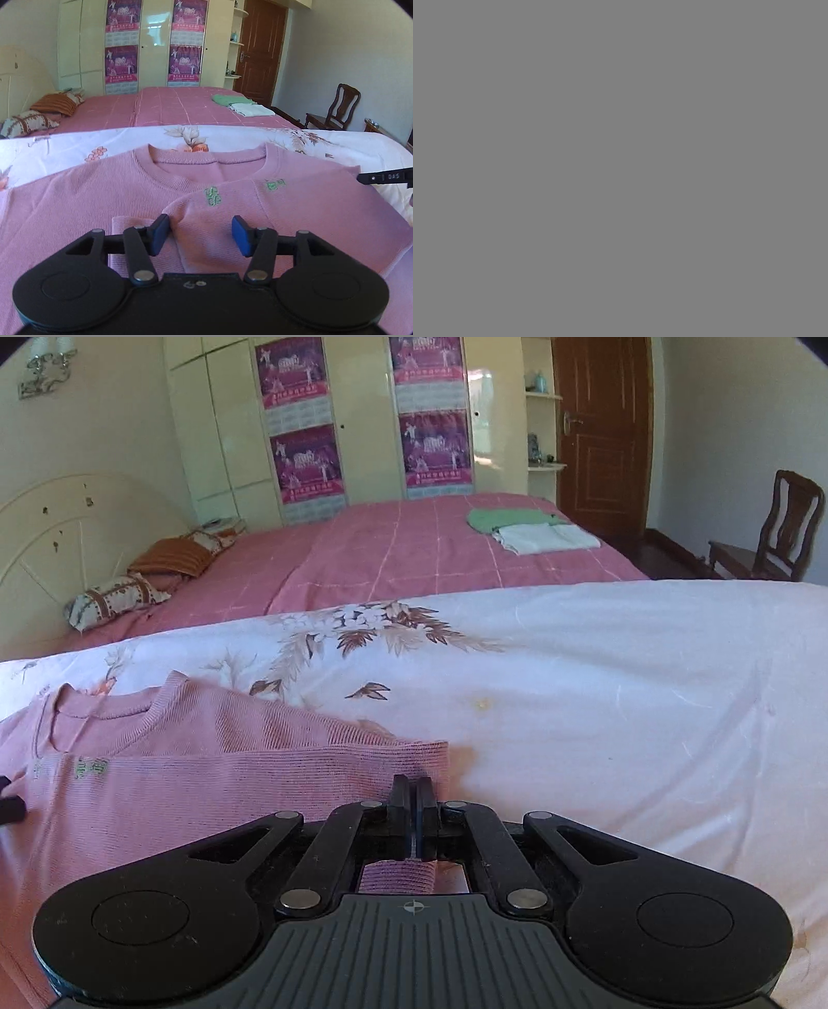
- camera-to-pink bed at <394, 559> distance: 1011 millimetres
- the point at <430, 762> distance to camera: 162 millimetres
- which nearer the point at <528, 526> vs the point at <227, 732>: the point at <227, 732>
